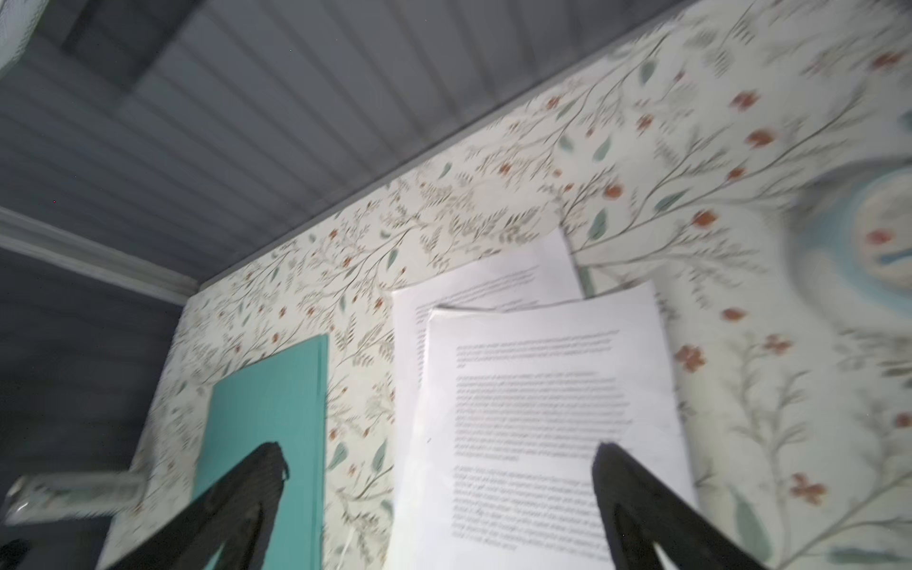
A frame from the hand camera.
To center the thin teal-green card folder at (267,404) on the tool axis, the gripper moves 23.8 centimeters to the left and 26.6 centimeters down.
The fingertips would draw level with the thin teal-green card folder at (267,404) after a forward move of 26.9 centimeters.
